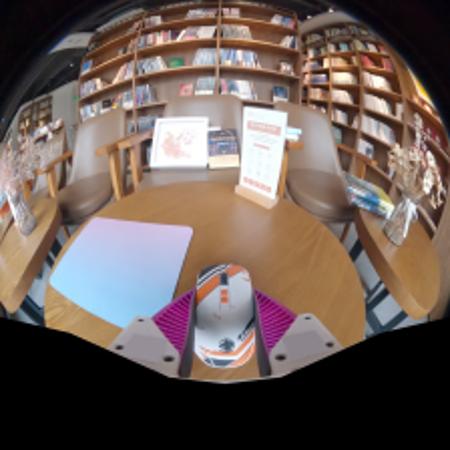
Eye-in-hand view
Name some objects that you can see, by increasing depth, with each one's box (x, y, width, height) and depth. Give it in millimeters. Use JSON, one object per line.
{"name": "pink blue mouse pad", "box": [50, 217, 143, 110], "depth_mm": 236}
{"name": "white sign with stand", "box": [235, 106, 52, 103], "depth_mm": 322}
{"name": "brown leather chair", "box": [44, 108, 83, 117], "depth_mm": 684}
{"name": "brown leather chair", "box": [275, 102, 79, 121], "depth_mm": 780}
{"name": "white framed picture", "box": [151, 117, 58, 52], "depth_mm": 807}
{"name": "brown leather chair", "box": [137, 94, 106, 97], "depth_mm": 825}
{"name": "stack of books", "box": [135, 84, 22, 22], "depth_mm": 1286}
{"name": "stack of books", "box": [195, 76, 20, 18], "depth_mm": 1295}
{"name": "stack of books", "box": [219, 78, 38, 22], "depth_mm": 1341}

